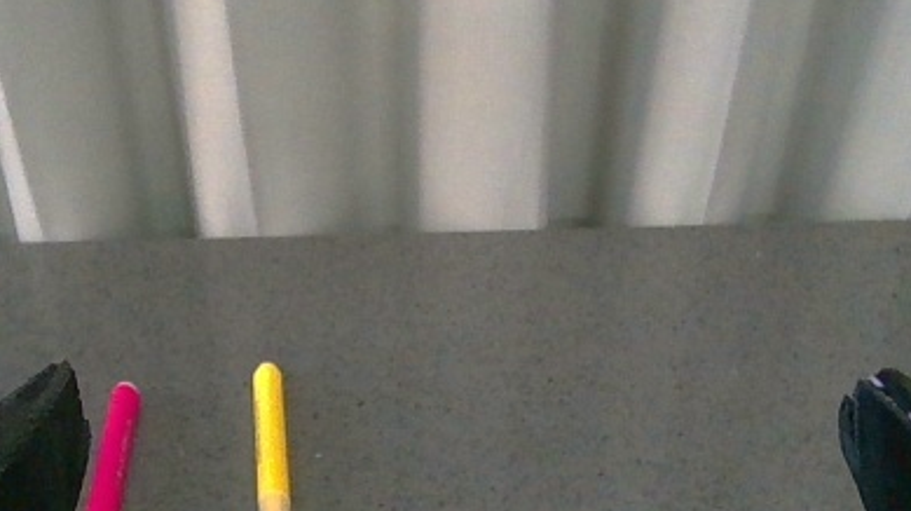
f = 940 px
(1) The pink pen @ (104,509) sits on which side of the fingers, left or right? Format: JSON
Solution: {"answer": "left"}
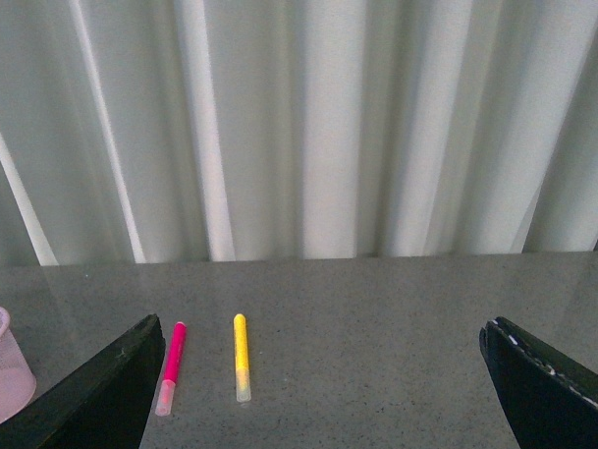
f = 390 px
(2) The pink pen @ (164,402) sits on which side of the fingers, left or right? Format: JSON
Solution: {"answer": "left"}
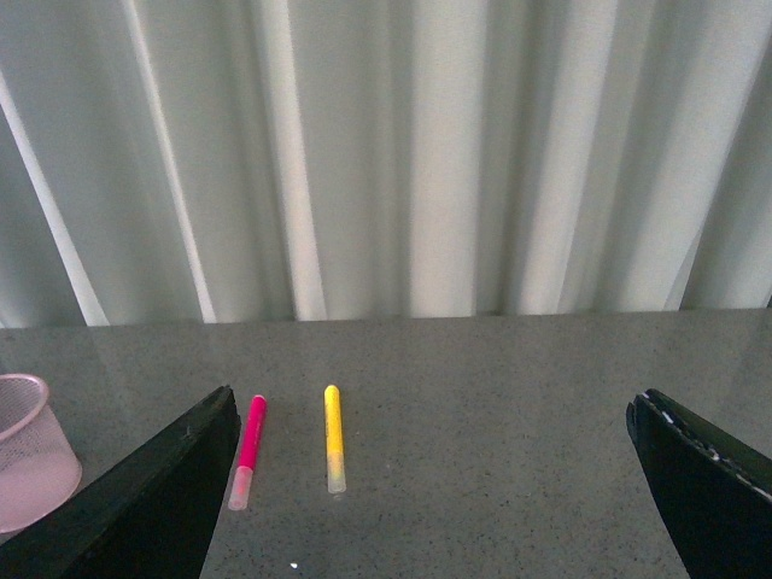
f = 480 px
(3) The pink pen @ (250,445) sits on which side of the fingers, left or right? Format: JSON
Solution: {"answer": "left"}
